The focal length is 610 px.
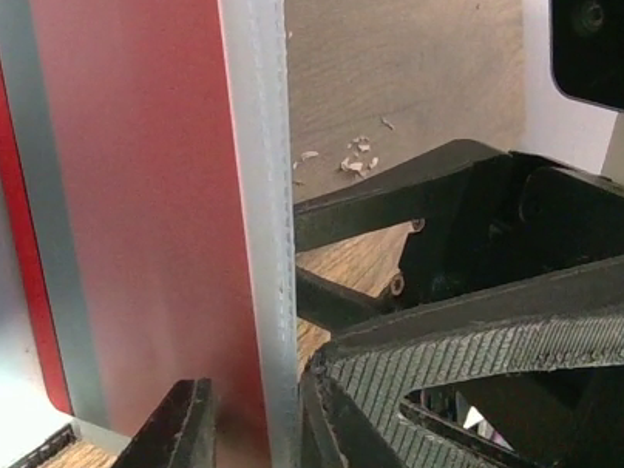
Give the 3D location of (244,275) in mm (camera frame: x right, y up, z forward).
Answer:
(-9, -6, 83)

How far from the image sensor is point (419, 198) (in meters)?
0.156

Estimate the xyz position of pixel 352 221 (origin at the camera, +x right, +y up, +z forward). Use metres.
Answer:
(0.010, 0.003, 0.150)

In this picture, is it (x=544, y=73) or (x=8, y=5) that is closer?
(x=8, y=5)

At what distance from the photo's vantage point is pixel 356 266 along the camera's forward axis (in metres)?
0.262

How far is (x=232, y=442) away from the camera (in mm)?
93

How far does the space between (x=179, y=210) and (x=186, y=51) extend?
0.073 feet

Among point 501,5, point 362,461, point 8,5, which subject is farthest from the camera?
point 501,5

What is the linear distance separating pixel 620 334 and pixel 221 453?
0.212 ft

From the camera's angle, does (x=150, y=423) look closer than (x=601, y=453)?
Yes

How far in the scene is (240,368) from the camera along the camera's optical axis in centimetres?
8.9

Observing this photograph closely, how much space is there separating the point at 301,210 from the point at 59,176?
0.062m

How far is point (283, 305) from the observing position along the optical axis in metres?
0.082

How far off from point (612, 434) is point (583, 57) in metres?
0.086

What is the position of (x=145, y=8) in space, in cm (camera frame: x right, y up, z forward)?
(-2.2, 2.9, 7.6)

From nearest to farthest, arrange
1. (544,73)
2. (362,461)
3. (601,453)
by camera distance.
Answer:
1. (362,461)
2. (601,453)
3. (544,73)

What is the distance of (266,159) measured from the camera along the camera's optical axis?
0.075 meters

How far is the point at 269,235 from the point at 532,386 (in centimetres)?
9.0

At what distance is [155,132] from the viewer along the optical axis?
0.269 ft

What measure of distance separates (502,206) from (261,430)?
0.104 metres

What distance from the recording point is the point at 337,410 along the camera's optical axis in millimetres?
81

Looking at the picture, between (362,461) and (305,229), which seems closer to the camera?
(362,461)

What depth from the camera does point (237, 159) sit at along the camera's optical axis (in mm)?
77
